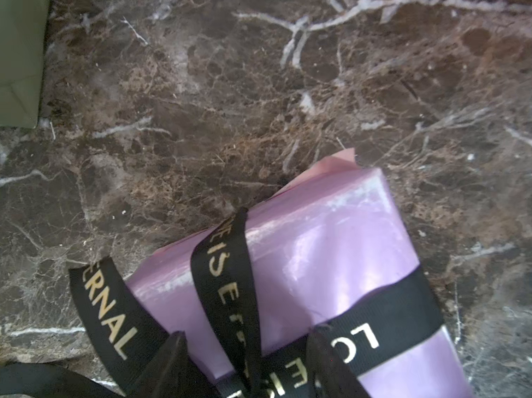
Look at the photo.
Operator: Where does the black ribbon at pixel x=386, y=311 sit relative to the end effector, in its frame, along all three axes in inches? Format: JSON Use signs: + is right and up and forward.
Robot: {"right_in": 2.2, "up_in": 0.5, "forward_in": 0.2}
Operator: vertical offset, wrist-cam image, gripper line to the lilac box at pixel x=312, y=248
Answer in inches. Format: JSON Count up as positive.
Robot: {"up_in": 1.3}
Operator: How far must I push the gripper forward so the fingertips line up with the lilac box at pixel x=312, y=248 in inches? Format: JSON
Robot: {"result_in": 0.6}
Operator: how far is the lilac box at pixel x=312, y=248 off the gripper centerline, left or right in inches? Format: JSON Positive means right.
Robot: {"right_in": 1.0}
